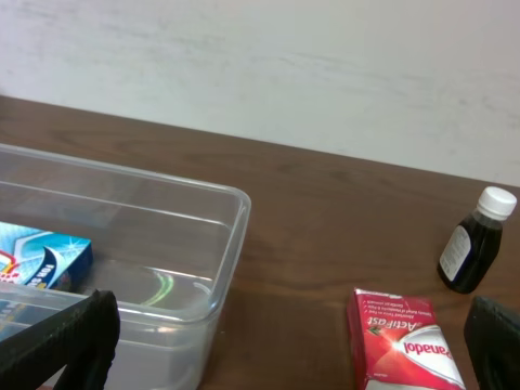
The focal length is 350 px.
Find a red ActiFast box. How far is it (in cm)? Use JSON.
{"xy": [401, 355], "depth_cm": 24.7}
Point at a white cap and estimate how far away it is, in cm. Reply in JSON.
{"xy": [497, 199], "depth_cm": 32.6}
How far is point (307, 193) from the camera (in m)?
0.49
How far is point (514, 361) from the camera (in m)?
0.07
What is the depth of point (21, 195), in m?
0.29
